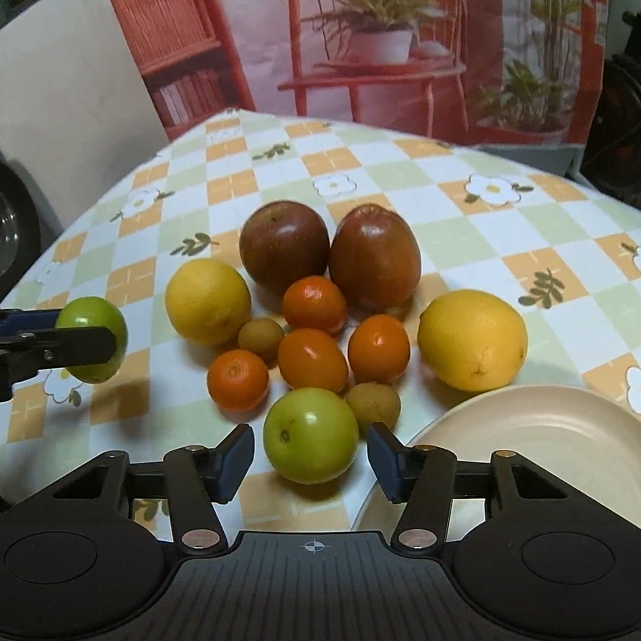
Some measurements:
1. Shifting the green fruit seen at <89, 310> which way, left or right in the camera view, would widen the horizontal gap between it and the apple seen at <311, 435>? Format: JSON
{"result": "left"}
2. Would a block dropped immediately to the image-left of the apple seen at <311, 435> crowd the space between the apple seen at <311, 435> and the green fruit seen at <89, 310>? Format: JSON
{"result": "yes"}
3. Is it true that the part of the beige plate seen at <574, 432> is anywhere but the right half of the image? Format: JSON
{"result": "no"}
